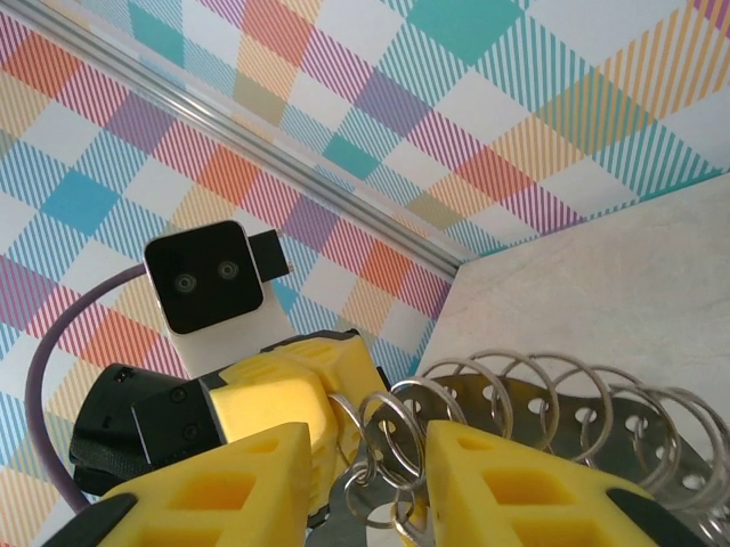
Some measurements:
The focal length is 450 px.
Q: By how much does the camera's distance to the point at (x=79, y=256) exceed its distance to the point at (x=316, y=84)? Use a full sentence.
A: In this image, the point at (x=79, y=256) is behind the point at (x=316, y=84) by roughly 3.9 in.
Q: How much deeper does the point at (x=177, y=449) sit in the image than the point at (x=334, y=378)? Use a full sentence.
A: In this image, the point at (x=177, y=449) is behind the point at (x=334, y=378) by roughly 2.1 in.
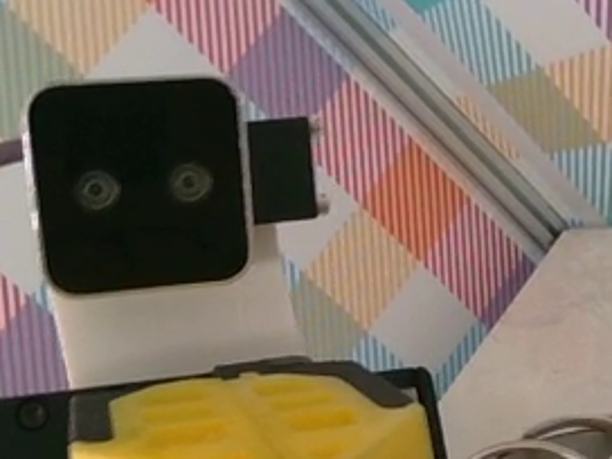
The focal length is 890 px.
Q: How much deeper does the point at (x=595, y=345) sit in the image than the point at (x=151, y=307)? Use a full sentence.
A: In this image, the point at (x=595, y=345) is behind the point at (x=151, y=307) by roughly 19.8 in.
